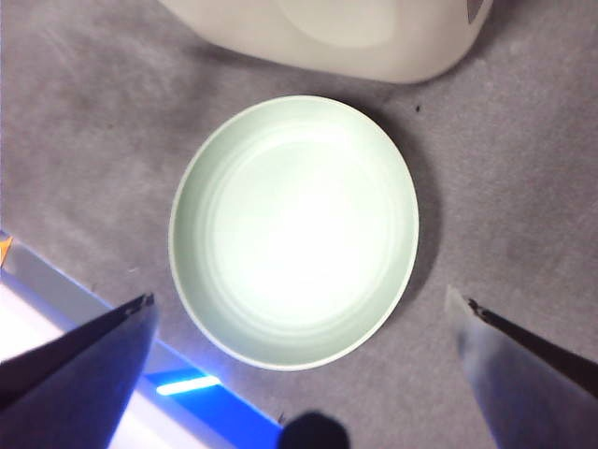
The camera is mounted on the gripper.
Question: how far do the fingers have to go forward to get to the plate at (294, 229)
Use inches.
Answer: Approx. 7.4 inches.

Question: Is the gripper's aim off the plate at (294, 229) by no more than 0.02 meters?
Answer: No.

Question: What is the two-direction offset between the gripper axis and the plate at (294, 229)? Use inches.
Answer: 0.3 inches to the left / 2.0 inches down.

